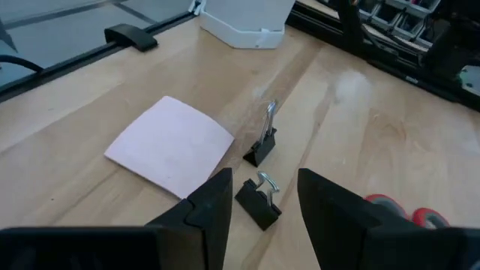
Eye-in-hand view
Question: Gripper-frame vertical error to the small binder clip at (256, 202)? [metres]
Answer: The gripper should go 0.046 m down.

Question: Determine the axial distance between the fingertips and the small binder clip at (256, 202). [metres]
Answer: Close to 0.045 m.

